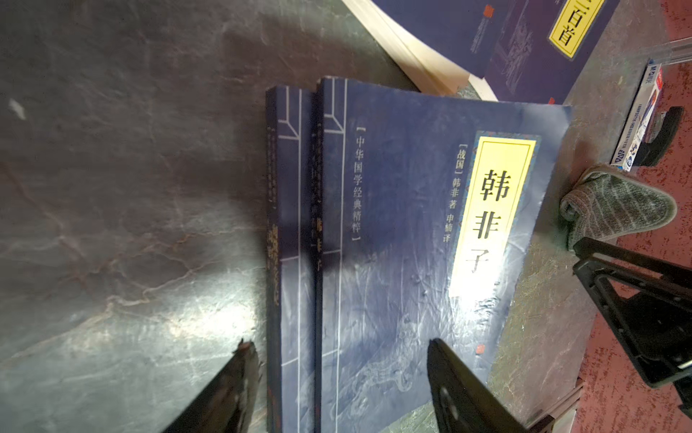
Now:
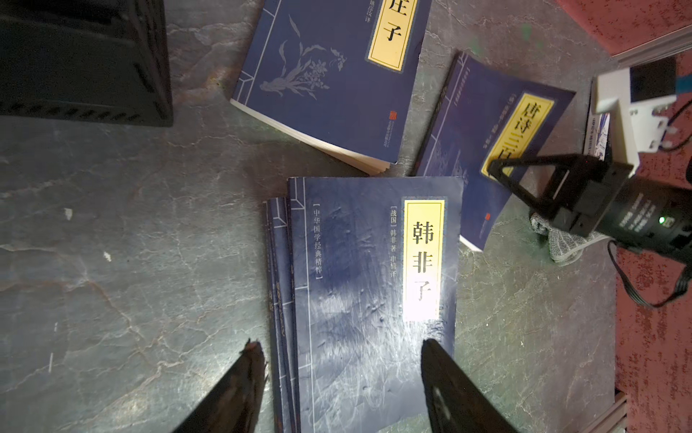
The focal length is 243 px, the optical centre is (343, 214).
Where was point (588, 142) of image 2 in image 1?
[627, 130]
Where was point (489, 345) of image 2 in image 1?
hidden
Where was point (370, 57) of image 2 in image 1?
out of view
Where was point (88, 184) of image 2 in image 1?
out of view
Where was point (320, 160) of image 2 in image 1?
[369, 55]
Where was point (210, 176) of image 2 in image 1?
[211, 23]
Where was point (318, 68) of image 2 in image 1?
out of view
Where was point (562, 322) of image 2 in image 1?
[557, 311]
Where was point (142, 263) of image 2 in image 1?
[86, 138]
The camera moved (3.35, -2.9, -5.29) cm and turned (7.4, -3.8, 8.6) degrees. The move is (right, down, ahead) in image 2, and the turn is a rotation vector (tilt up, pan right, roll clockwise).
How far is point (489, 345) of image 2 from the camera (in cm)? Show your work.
In image 1: hidden, so can't triangulate
Depth by eye ≈ 31.7 cm
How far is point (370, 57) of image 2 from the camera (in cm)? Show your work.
In image 1: out of view, so can't triangulate
Depth by eye ≈ 20.6 cm
